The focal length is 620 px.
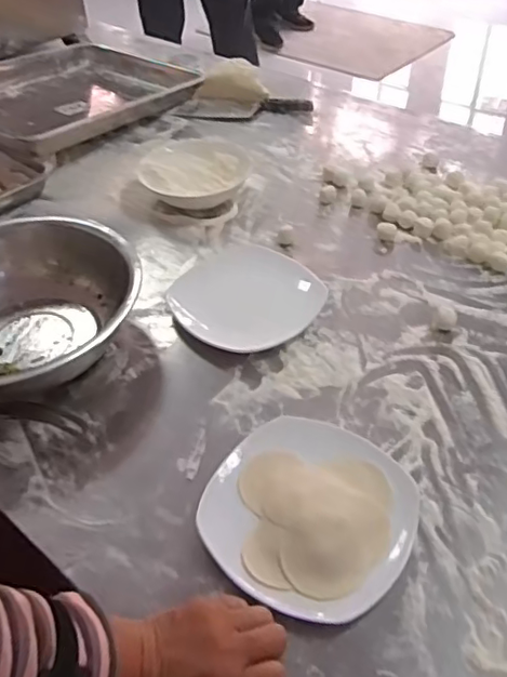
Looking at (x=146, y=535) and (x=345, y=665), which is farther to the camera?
(x=146, y=535)

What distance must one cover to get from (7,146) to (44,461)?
0.540 metres

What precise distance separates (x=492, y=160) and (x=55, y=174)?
0.742 metres

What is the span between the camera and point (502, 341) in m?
0.743

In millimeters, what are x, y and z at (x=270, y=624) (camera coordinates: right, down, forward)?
(13, 214, 484)

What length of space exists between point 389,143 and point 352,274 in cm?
37.8

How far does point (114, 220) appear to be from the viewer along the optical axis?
920 millimetres

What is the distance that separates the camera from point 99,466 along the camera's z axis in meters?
0.630

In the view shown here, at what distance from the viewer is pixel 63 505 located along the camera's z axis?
0.602 metres

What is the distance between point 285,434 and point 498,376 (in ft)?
0.846

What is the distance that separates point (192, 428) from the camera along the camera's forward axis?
2.157 feet

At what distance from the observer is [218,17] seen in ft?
6.962

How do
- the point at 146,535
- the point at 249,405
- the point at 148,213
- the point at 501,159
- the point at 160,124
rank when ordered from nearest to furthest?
1. the point at 146,535
2. the point at 249,405
3. the point at 148,213
4. the point at 501,159
5. the point at 160,124

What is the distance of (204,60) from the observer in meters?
1.394

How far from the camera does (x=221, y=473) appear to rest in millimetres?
598

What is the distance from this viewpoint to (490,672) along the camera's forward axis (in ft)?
1.618

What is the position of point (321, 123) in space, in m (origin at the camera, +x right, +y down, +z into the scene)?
(0.126, -0.399, 1.132)

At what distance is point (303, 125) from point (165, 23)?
116.7 cm

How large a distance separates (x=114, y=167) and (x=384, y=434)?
26.06 inches

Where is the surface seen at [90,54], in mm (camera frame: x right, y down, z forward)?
(-356, -621, 1322)

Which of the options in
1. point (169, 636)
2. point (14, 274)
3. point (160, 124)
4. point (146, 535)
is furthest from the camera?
point (160, 124)

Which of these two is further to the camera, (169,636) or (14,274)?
(14,274)
